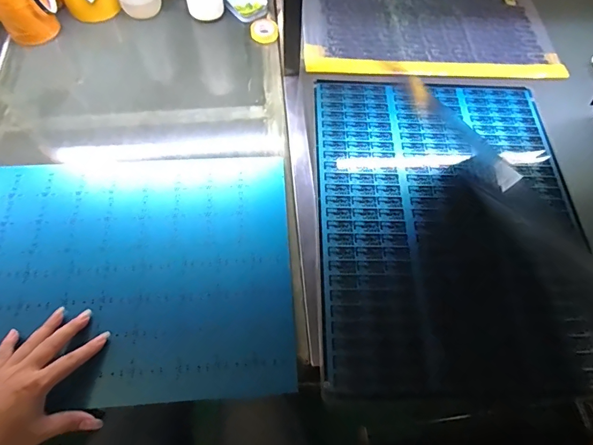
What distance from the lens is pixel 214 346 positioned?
0.494 metres

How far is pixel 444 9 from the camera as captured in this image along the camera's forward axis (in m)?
0.834

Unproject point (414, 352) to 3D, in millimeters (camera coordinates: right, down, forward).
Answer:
(146, 161, 492)

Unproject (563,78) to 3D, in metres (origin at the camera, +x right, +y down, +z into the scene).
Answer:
(0.480, -0.257, 0.721)

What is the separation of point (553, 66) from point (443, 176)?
33.6 cm

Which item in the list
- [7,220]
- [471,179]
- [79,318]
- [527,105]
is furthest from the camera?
[527,105]

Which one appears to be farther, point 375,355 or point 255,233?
point 255,233

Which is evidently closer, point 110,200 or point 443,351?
point 443,351

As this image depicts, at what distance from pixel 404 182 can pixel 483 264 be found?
165 millimetres

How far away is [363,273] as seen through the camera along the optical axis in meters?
0.542

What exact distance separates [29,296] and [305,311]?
33.6 cm

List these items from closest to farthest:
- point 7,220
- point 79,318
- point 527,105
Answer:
point 79,318 → point 7,220 → point 527,105

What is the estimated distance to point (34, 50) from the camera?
0.704 metres

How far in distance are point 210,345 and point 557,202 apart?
54.3 centimetres

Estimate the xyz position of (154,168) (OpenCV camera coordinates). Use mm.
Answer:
(-206, -76, 605)

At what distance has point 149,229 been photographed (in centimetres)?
56.2

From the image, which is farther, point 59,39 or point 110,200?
point 59,39

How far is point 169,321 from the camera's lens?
0.503 meters

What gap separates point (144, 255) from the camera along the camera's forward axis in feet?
1.771

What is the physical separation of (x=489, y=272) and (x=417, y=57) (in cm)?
43.2

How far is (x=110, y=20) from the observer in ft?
2.493

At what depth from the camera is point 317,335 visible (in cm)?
49.9

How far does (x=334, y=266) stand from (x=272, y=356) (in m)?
0.141
